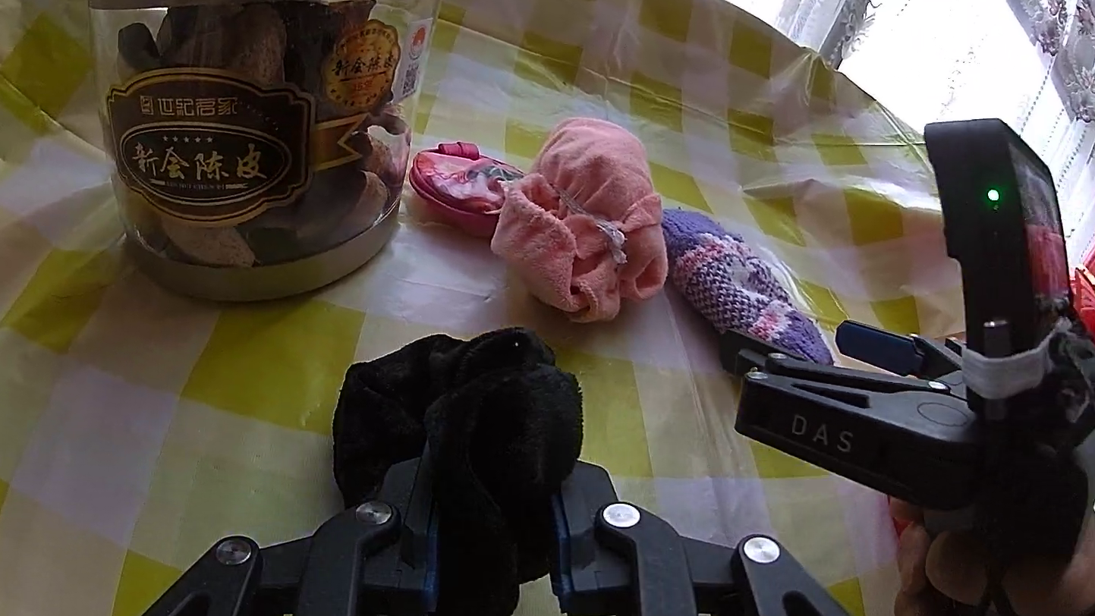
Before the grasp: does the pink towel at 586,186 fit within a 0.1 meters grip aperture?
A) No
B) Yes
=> B) Yes
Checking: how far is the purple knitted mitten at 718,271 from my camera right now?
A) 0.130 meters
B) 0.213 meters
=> B) 0.213 meters
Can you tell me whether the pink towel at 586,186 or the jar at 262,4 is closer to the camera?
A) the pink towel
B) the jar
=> B) the jar
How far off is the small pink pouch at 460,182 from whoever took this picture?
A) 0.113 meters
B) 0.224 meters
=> B) 0.224 meters
